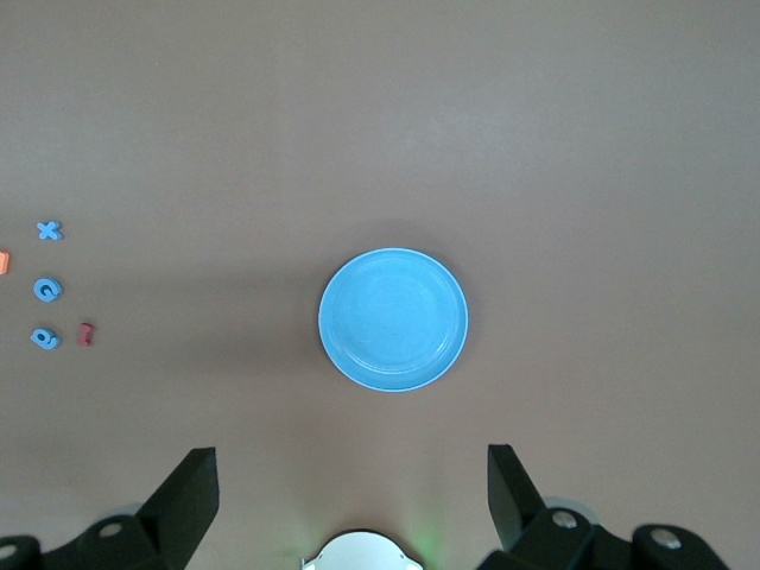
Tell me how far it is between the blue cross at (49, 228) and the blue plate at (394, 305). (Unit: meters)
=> ~0.473 m
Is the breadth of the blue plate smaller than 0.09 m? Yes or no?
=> No
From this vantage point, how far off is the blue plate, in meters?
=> ~0.623 m
